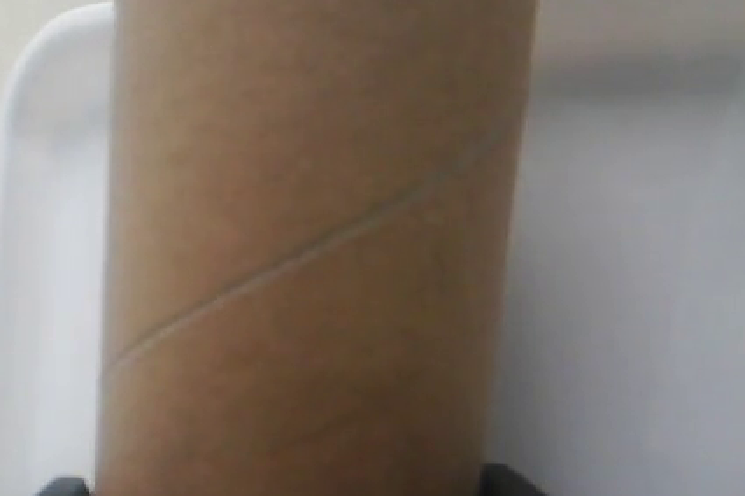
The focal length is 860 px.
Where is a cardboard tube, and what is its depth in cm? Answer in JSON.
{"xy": [318, 132], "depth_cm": 8.7}
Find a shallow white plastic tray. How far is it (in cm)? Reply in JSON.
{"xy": [668, 398], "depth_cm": 12.2}
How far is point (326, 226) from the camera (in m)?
0.09
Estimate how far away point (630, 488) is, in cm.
12.5
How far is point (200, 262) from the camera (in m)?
0.09
